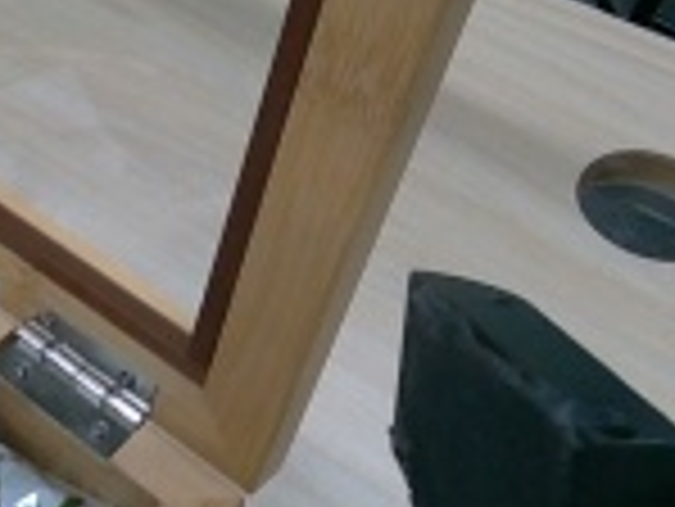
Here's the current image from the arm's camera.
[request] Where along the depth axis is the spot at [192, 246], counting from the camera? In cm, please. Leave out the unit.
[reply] 21.5
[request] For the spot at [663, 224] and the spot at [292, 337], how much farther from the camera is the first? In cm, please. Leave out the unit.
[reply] 19.0
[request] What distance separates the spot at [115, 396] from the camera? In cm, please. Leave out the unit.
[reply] 21.1
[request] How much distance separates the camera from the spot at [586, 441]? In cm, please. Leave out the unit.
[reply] 7.5
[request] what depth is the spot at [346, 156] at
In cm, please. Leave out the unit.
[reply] 16.0
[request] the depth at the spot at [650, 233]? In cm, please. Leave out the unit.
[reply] 36.6
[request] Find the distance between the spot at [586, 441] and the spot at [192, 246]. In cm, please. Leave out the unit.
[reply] 14.9
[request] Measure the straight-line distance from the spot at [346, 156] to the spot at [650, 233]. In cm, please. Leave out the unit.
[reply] 23.0
